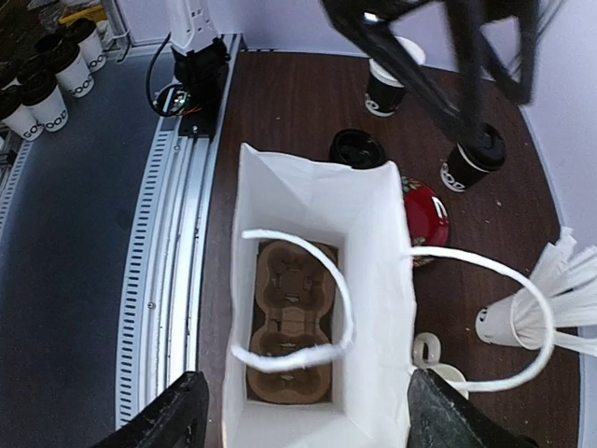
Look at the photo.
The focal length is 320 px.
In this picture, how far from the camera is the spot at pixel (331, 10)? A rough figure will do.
About 11 cm.
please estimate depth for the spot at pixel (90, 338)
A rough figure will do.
The spot at pixel (90, 338) sits about 39 cm away.
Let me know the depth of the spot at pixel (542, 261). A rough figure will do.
The depth is 29 cm.
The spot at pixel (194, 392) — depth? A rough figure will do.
Around 8 cm.
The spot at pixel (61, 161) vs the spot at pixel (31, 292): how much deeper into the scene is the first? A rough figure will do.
10 cm more distance.
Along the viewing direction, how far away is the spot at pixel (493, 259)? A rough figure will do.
About 49 cm.
